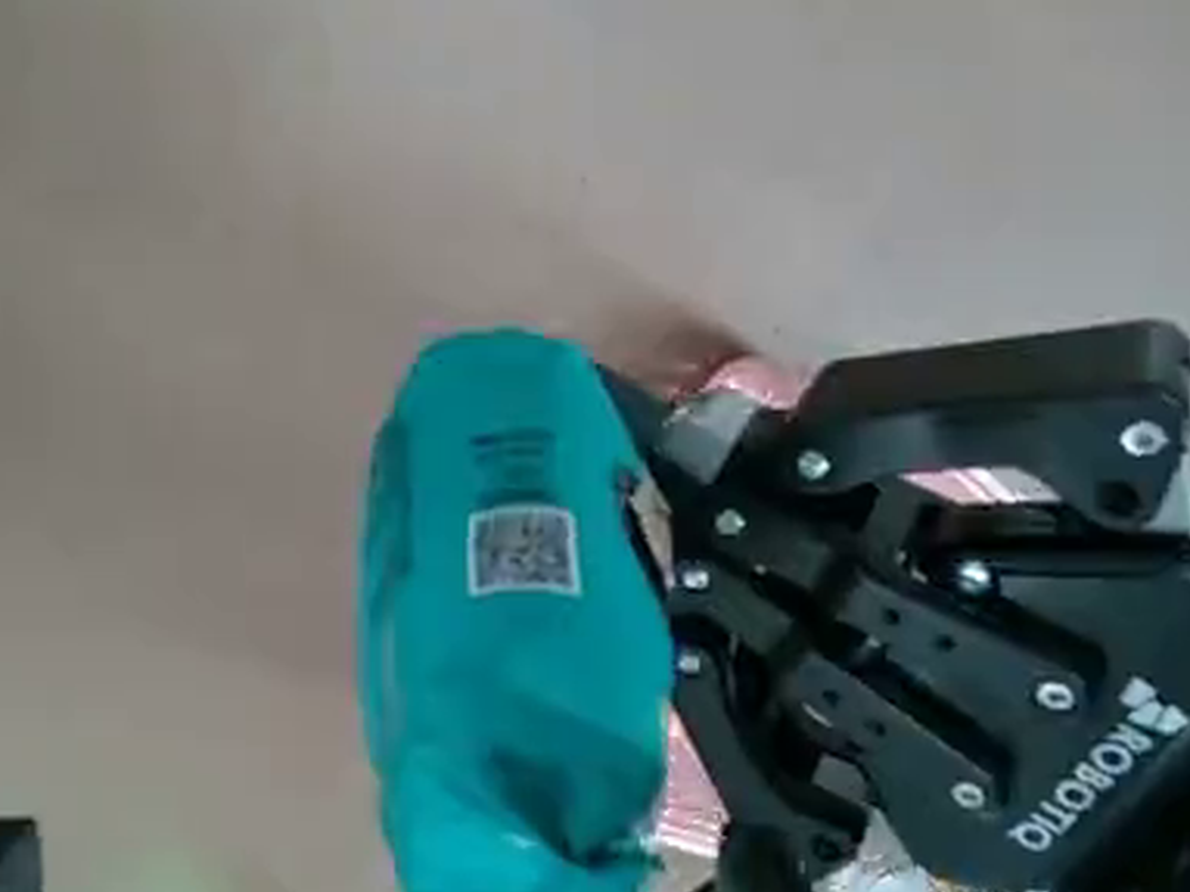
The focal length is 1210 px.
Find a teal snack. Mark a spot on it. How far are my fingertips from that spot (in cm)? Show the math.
Where the fingertips would meet: at (386, 846), depth ~ 15.6 cm
Teal snack: at (517, 641), depth ~ 15.9 cm
Forward = object depth - fingertip depth = 15.9 - 15.6 = 0.3 cm
Right of the fingertips ~ 1.7 cm
Down from the fingertips ~ -2.6 cm
Straight-line distance = sqrt(forward**2 + right**2 + down**2) = sqrt(0.3**2 + 1.7**2 + (-2.6)**2) = 3.1 cm
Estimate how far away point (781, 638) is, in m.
0.220
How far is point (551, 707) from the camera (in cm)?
15.4
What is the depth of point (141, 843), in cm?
71.9
